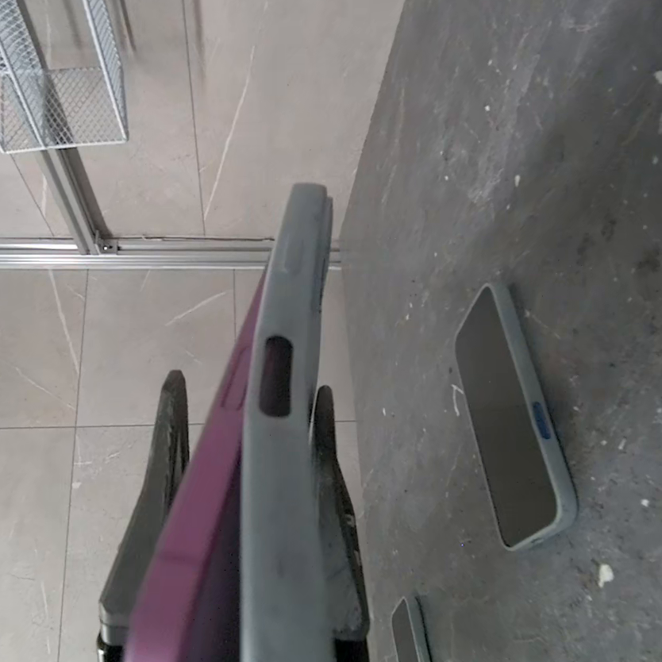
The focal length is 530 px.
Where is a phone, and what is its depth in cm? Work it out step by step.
Position in the image: (527, 475)
Edges: (476, 299), (544, 538)
Apparent size = sqrt((544 - 476)**2 + (538 - 299)**2) = 248 px
Physical size ~ 14.9 cm
Distance from the camera = focal length * physical size / apparent size = 530 * 14.9 / 248 = 31.8 cm
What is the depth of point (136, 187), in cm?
80.0
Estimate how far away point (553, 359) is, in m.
0.294
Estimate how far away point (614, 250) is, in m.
0.245
